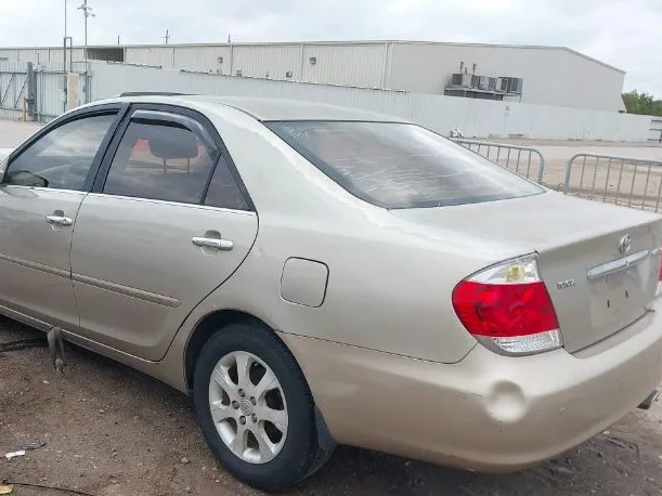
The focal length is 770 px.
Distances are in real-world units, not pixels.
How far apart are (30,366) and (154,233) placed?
1.61m

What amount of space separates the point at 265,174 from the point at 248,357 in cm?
76

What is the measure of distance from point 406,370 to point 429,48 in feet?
141

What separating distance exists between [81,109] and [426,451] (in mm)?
2700

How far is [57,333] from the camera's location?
412 centimetres

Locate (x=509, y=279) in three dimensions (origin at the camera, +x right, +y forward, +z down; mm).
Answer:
(591, 2574, 107)

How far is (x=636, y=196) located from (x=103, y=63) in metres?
21.3

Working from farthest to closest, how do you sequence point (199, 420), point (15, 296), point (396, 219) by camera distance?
point (15, 296), point (199, 420), point (396, 219)

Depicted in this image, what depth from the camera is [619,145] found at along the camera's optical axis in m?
53.0

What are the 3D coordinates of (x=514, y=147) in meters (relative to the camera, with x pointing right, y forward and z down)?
(2.47, 10.57, -1.35)

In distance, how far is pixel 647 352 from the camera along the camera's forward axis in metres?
3.09

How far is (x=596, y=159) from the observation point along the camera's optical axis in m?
9.45

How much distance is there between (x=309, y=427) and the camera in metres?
2.94

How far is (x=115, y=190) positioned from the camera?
12.3 ft

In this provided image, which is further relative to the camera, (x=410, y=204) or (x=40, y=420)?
(x=40, y=420)

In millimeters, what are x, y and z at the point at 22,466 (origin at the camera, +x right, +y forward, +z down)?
(-1376, 3310, 972)

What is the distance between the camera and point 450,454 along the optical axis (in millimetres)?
2657

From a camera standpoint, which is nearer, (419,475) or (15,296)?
(419,475)

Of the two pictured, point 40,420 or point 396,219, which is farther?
point 40,420

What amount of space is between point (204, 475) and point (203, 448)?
267 millimetres

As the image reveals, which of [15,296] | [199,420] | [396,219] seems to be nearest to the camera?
[396,219]

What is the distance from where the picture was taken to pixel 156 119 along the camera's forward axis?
375cm

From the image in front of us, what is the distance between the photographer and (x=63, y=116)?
4.21 m
